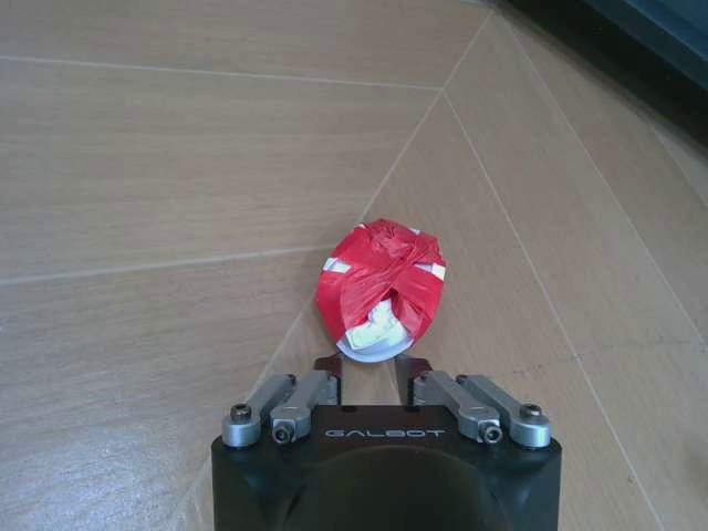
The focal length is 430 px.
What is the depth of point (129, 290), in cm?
21.6
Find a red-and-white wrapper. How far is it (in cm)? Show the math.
Pixel: (379, 288)
Opposite edges: (355, 358), (402, 225)
Span in pixels = √((402 − 355)² + (358 − 225)²) = 141 px
Physical span ≈ 7.4 cm
Distance from the camera = focal length × physical span ÷ span in pixels = 430 × 7.4 ÷ 141 = 22.6 cm
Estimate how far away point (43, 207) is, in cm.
21.8
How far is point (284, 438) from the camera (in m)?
0.12
